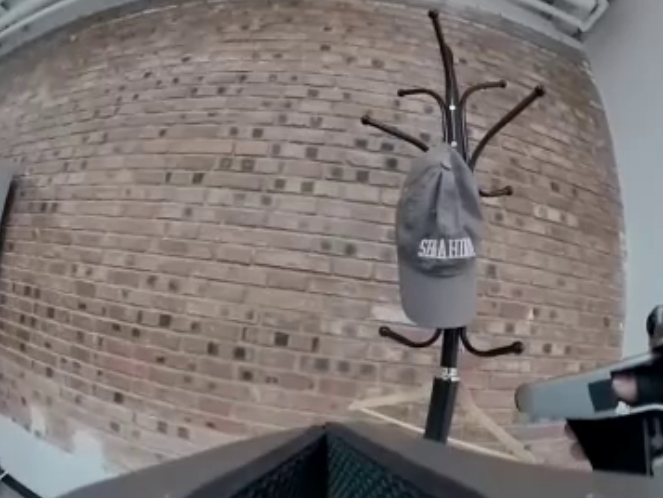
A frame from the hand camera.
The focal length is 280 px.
Do you know how wide the cap at (439,218) is in meters? Digits only.
Answer:
0.129
How distant is the brim at (433,301) from the cap at (439,218) in meters? Digits only.
Answer:
0.127
Looking at this photo, what's the depth of the cap at (439,218) in meters? Digits only.
Answer:
0.382
Please report the distance between the lens and the brim at (433,301). Use meters. Digits only.
Answer:
0.417
